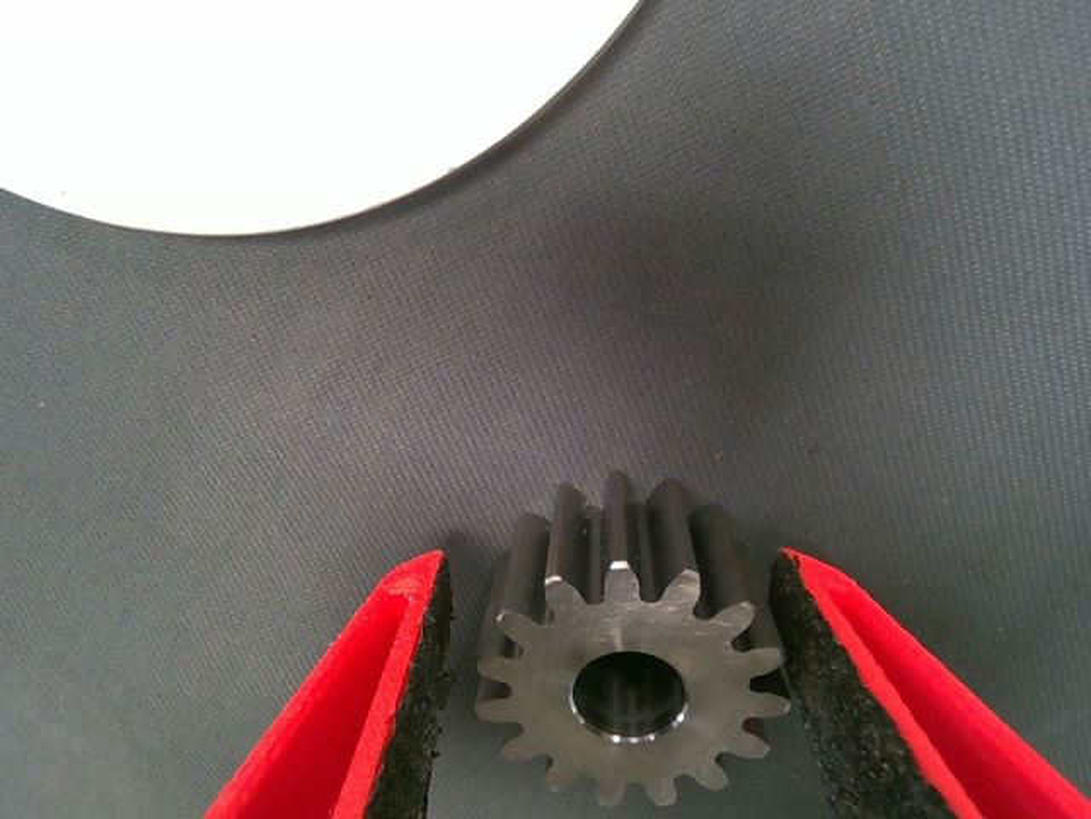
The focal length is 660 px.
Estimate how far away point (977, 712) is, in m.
0.064
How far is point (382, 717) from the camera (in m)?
0.063
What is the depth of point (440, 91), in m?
0.077
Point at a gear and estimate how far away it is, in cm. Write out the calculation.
Position in the image: (619, 615)
Endpoints: (481, 638), (773, 638)
Apparent size = 773 - 481 = 292 px
True size ≈ 3.7 cm
Depth = focal length · true size / apparent size = 660 · 3.7 / 292 = 8.4 cm
